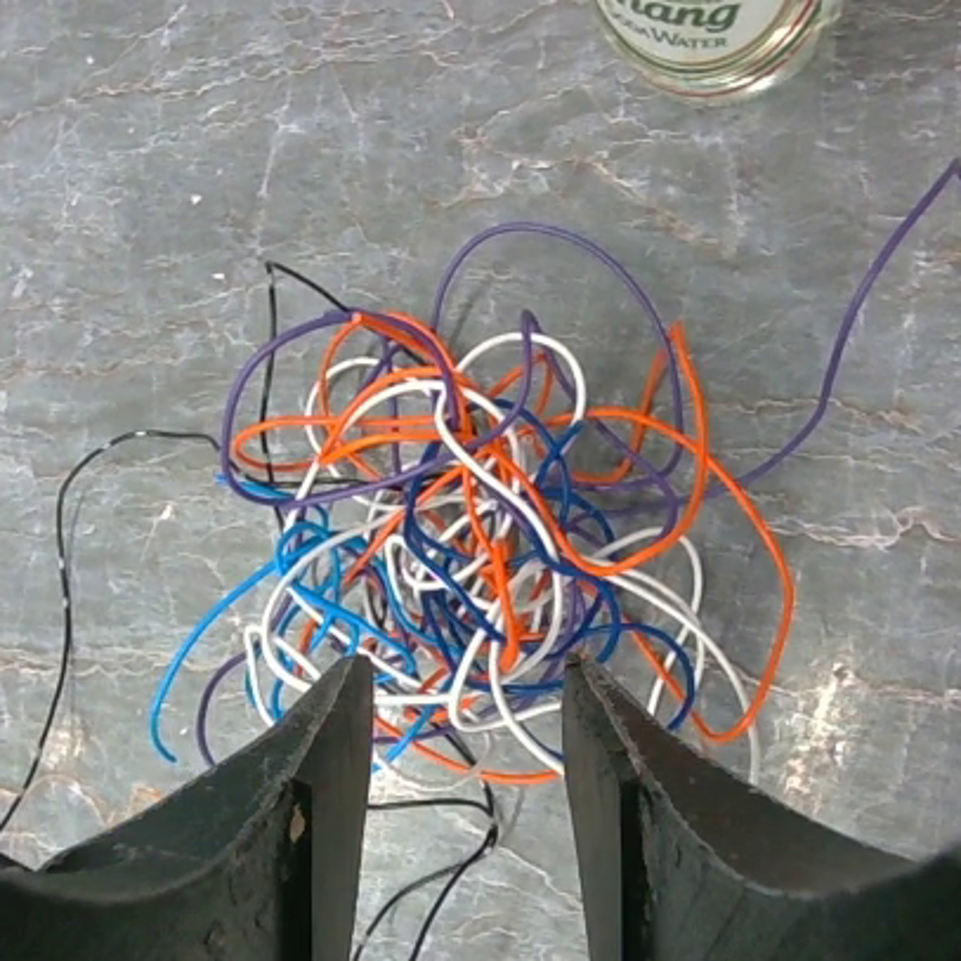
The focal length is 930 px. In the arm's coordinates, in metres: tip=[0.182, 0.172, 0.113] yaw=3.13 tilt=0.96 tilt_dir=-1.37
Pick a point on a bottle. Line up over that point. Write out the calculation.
Bottle: at (704, 48)
Going straight down, the gripper lands at: (576, 652)
Error right in the image ≈ 0.038 m
Error up in the image ≈ 0.134 m
Image right, in the arm's axes = (cos(yaw), sin(yaw)) = (cos(3.13), sin(3.13)) = (-1.000, 0.012)
Image up, in the arm's axes = (-sin(yaw), cos(yaw)) = (-0.012, -1.000)
Move = error right * image right + error up * image up = 0.038 * (-1.000, 0.012) + 0.134 * (-0.012, -1.000) = (-0.040, -0.134) m
Target = tip + move = (0.182, 0.172) + (-0.040, -0.134) = (0.142, 0.038) m
Distance to move = sqrt((-0.040)^2 + (-0.134)^2) = 0.140 m
Lined up already (within 0.02 m)? 0.140 >= 0.02, so no
